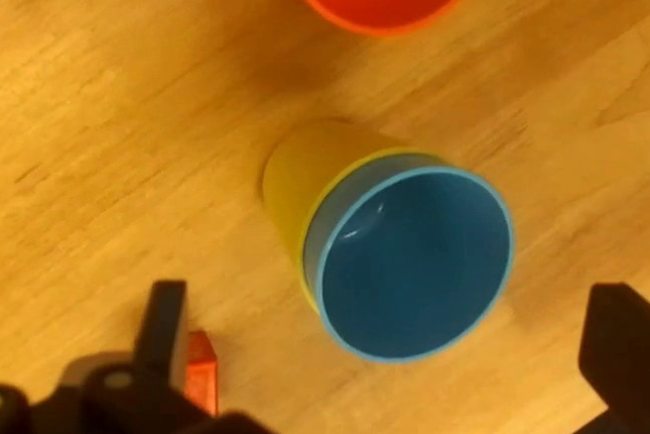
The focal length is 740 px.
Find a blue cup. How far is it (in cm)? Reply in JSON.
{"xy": [408, 244], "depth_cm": 32.4}
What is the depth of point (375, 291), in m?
0.316
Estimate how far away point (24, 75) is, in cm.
30.5
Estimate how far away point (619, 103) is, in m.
0.386
